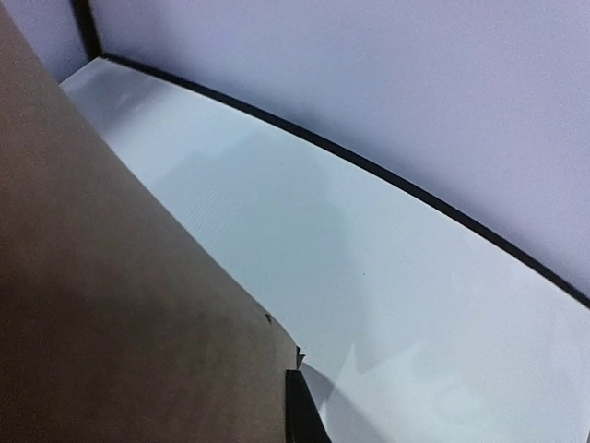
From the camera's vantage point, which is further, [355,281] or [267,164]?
[267,164]

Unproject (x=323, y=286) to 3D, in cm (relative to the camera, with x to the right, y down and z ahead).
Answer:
(3.8, 6.8, 32.8)

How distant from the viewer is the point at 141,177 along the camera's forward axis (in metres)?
0.377

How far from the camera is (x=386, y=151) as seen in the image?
16.58 inches

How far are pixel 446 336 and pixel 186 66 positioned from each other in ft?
1.854

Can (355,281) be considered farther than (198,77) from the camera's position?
No

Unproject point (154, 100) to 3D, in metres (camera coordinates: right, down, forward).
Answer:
(-0.214, -0.197, 0.455)

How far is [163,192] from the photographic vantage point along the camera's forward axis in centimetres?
37.0

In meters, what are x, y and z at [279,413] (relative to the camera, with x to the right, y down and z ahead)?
(-0.002, 0.047, 0.068)

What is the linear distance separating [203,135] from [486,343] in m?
0.458

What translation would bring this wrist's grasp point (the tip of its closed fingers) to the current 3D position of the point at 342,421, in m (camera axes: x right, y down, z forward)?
(0.053, 0.138, 0.165)

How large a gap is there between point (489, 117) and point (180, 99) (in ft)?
1.447

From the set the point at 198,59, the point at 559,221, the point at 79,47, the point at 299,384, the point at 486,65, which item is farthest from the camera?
the point at 79,47

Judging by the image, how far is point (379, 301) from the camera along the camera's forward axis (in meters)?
0.325

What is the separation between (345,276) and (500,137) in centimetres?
24.7

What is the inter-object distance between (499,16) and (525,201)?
0.804 ft

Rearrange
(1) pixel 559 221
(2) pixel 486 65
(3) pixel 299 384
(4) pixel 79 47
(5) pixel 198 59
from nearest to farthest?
(3) pixel 299 384, (2) pixel 486 65, (1) pixel 559 221, (5) pixel 198 59, (4) pixel 79 47

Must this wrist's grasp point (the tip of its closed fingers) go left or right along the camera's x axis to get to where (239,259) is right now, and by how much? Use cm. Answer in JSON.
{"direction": "left", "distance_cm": 5.1}

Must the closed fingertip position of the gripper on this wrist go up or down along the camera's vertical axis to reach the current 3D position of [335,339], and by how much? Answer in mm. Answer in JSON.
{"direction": "down", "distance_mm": 66}

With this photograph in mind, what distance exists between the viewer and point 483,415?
261 mm

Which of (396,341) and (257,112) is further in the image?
(257,112)

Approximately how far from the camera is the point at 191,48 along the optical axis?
452 mm

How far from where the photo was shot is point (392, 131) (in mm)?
391

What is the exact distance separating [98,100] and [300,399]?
56.4 centimetres

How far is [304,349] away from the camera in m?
0.293

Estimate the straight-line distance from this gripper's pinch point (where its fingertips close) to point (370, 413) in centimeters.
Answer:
23.2

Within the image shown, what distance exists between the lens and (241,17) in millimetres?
364
